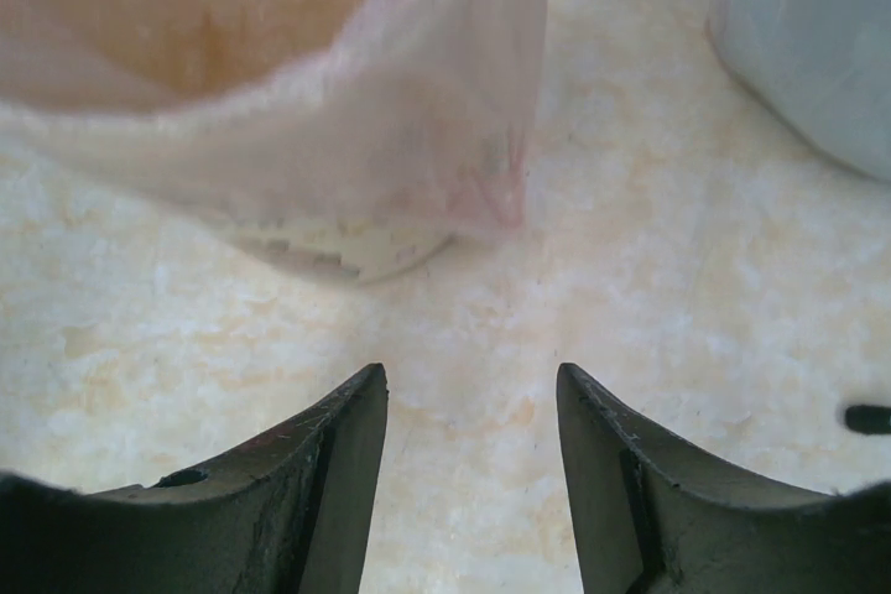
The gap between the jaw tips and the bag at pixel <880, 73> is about 25.5 centimetres.
